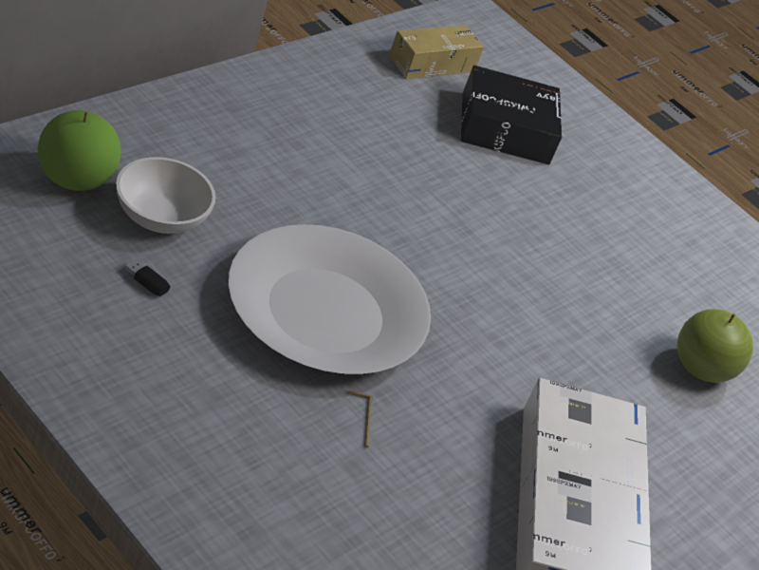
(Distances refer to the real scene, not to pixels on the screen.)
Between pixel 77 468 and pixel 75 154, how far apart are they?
294 mm

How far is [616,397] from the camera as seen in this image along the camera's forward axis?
1.306 m

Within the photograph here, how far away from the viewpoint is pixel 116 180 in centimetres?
133.2

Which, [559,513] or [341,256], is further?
[341,256]

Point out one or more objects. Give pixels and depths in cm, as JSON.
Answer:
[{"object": "box", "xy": [511, 115], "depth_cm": 150.2}, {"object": "plug", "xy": [148, 277], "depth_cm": 124.1}]

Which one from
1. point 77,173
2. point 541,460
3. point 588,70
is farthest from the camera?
point 588,70

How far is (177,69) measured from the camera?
2.000 m

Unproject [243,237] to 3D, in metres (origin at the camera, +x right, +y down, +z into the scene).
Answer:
(-0.119, -0.042, 1.323)

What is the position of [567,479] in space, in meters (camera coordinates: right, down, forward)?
(0.145, 0.149, 1.166)

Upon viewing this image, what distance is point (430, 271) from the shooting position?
135.8 cm

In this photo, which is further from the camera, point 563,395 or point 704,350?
point 704,350

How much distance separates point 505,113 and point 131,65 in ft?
2.046

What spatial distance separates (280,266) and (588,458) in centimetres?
31.1

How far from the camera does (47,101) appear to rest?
73.57 inches

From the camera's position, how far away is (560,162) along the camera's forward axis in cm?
153.2

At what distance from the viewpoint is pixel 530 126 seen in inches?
58.93

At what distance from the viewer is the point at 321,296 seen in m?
1.290

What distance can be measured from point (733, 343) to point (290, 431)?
1.325ft
